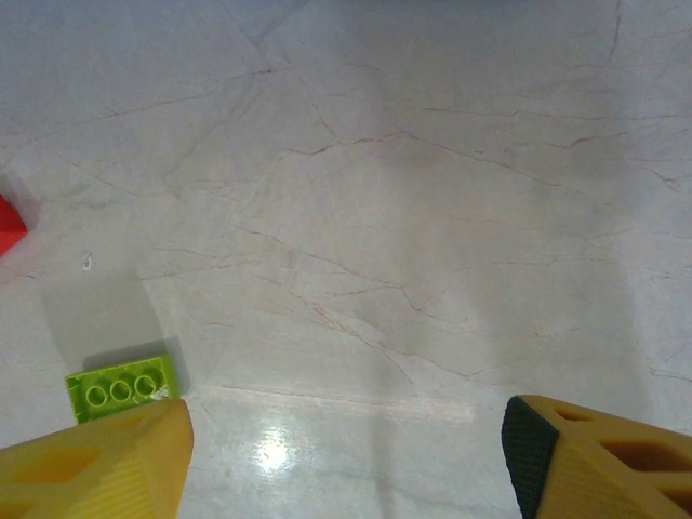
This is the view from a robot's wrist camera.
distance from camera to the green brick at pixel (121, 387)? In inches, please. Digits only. 10.0
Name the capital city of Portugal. Lisbon
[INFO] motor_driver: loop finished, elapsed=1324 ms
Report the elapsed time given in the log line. The elapsed time is 1324 ms.
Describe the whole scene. A pale grey, marble-like surface with thin reddish veins fills most of the view, with a bright reflection near the bottom. A lime-green toy brick lies at the lower left, and part of a red object shows at the left edge. Yellow gripper fingers reach in from the bottom corners.
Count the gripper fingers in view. There are two gripper fingers in view.
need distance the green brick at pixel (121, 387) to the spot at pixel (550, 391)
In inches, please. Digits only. 9.8
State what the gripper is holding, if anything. Nothing, it's open and empty.
